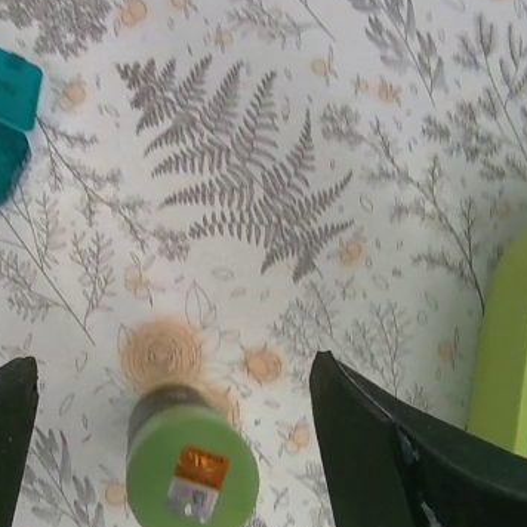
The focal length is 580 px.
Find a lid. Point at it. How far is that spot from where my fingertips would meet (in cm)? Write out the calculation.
Where the fingertips would meet: pixel (174, 370), depth: about 14.9 cm
Lid: pixel (190, 465), depth: about 21.2 cm
Forward = object depth - fingertip depth = 21.2 - 14.9 = 6.3 cm
Right of the fingertips: about 0.5 cm
Down from the fingertips: about 4.3 cm
Distance = sqrt(forward^2 + right^2 + down^2) = sqrt(6.3^2 + 0.5^2 + 4.3^2) = 7.6 cm
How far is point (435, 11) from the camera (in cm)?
33.8
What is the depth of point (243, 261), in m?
0.32
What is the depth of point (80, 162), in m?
0.32
